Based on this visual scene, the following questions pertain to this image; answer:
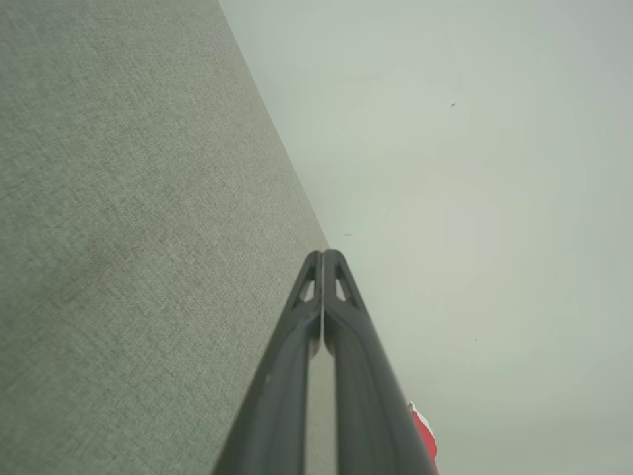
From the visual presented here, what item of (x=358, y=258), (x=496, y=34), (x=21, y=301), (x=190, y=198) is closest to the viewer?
(x=21, y=301)

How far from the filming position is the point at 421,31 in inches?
19.61

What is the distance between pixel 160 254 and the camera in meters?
0.18

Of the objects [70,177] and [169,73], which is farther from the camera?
[169,73]

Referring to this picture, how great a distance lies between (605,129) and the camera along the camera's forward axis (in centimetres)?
51.3

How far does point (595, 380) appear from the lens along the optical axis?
0.75 metres

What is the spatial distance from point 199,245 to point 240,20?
0.46m

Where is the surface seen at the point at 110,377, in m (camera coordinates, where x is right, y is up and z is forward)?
(-0.094, -0.064, 0.140)

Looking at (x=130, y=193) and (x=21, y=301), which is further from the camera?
(x=130, y=193)

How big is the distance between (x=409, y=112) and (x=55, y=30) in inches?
19.86

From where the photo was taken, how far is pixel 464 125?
550 mm

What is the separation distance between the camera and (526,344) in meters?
0.75

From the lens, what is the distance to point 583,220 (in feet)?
1.95

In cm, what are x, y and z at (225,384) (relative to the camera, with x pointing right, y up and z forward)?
(-5.9, -9.5, 20.1)

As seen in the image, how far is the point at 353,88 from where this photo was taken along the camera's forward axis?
549mm

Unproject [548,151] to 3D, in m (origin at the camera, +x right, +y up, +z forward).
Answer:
(0.405, 0.151, 0.547)

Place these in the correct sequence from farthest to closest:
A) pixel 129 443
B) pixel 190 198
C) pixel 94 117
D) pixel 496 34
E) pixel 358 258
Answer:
pixel 358 258 > pixel 496 34 > pixel 190 198 > pixel 94 117 > pixel 129 443

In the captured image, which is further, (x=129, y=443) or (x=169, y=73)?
(x=169, y=73)

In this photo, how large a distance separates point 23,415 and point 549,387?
3.364 feet

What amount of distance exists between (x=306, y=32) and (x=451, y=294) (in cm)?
59.3

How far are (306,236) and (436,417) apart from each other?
2.640 feet

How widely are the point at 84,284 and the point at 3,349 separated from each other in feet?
0.13

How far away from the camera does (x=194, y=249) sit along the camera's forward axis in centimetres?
21.1
